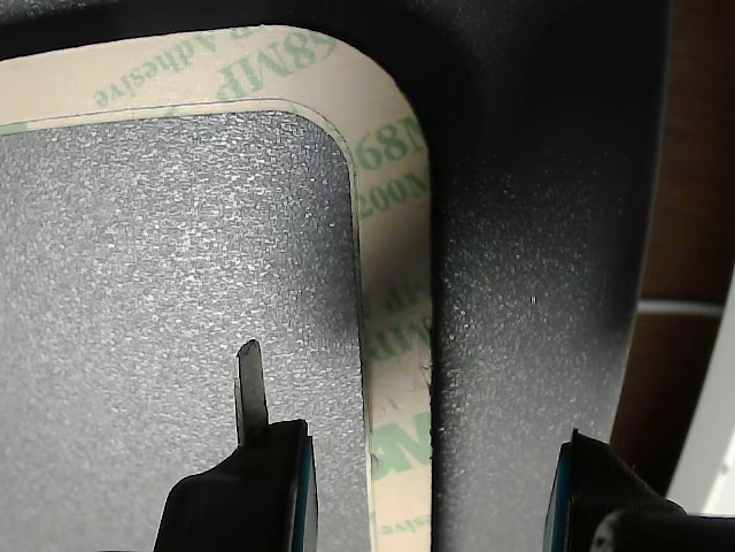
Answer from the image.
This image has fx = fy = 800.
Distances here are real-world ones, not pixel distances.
The estimated distance from the spot at pixel (667, 177) to the spot at pixel (271, 160) is 0.341 meters.
Looking through the camera, the spot at pixel (535, 31) is about 0.111 meters away.
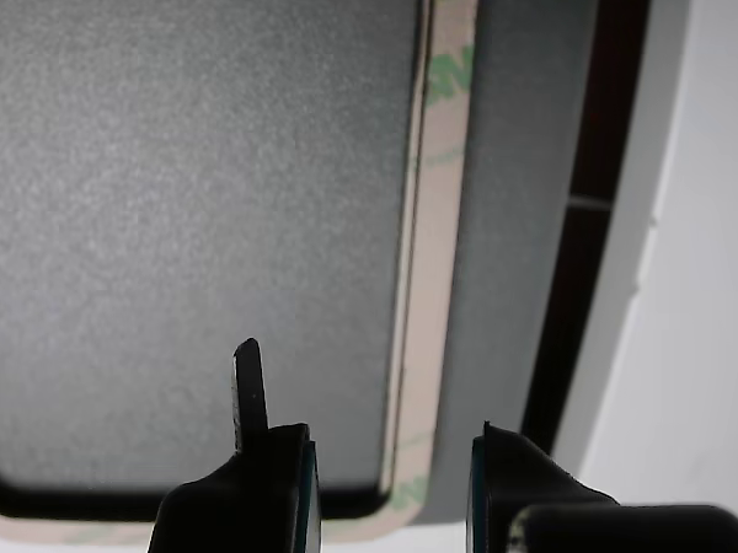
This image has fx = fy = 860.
The estimated distance from the spot at pixel (412, 279) to the spot at pixel (260, 226) is 0.043 meters.
Looking through the camera, the spot at pixel (437, 327) is about 0.235 meters away.
